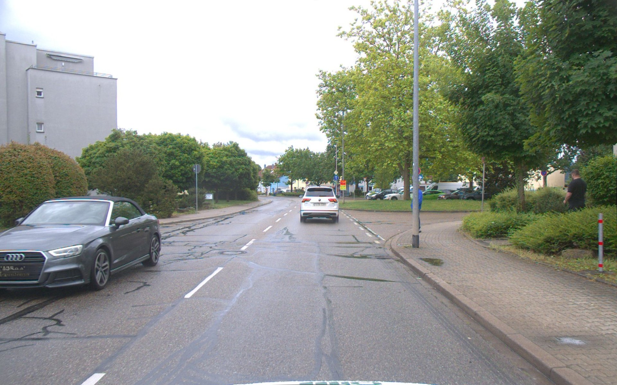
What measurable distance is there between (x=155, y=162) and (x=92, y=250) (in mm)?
21499

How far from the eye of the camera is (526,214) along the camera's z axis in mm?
14851

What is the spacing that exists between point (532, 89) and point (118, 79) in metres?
42.7

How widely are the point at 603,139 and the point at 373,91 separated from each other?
3012 centimetres

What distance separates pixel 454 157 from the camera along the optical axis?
41269mm

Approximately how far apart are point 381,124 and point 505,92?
26667 millimetres

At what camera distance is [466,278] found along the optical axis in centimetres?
870

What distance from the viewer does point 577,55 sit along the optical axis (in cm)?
1034

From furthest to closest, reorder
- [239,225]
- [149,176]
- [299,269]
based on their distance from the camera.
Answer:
[149,176]
[239,225]
[299,269]

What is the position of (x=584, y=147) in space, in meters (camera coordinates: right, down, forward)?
(6.37, -0.93, 12.19)

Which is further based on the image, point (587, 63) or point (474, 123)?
point (474, 123)

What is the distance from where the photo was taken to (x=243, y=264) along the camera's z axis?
10584 mm

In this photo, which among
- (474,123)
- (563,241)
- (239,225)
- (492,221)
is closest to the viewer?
(563,241)

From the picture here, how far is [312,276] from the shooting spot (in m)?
9.20

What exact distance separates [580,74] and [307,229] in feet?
38.3

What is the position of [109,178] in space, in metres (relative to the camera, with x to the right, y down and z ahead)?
(-10.78, -0.52, 27.46)

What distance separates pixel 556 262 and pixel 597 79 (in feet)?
11.1

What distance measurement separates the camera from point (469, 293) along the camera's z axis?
732 cm

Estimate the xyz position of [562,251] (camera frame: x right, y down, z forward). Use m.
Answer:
(5.15, 1.23, 10.72)

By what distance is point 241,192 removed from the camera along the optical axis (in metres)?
68.3

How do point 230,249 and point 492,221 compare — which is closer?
point 230,249

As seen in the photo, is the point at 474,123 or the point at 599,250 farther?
the point at 474,123

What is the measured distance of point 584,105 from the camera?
981 cm
